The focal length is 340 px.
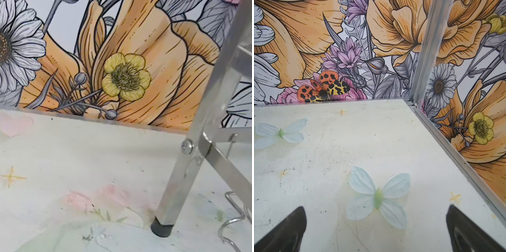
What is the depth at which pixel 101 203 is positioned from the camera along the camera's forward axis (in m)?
0.314

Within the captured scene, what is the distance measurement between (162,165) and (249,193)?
0.152 metres

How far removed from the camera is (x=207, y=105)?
9.94 inches

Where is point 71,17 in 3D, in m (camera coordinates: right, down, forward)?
(-0.066, -0.115, 0.413)

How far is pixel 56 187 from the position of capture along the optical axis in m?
0.313

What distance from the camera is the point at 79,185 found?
0.327 metres

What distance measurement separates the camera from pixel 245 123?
1.666 feet

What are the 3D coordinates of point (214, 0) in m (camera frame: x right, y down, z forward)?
(0.082, -0.120, 0.434)

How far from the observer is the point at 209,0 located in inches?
17.07

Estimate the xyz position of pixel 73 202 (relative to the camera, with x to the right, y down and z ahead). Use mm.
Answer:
(-46, 64, 305)

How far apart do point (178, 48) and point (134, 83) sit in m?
0.058

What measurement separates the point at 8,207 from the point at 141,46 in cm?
24.7

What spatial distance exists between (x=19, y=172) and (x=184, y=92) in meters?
0.241

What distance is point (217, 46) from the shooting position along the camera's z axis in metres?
0.458

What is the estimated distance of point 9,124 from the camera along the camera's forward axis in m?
0.377

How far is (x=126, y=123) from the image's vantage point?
481 mm
